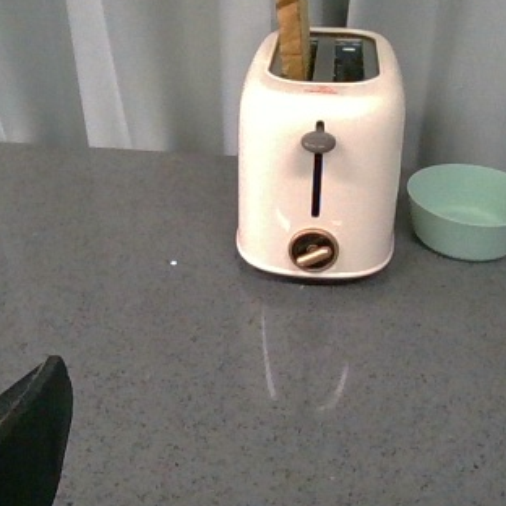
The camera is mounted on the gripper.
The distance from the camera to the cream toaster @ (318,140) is 17.7 inches.
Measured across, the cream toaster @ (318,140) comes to 4.8 inches.
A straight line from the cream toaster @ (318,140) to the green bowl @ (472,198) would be 10.3 inches long.
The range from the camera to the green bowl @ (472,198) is 25.5 inches.
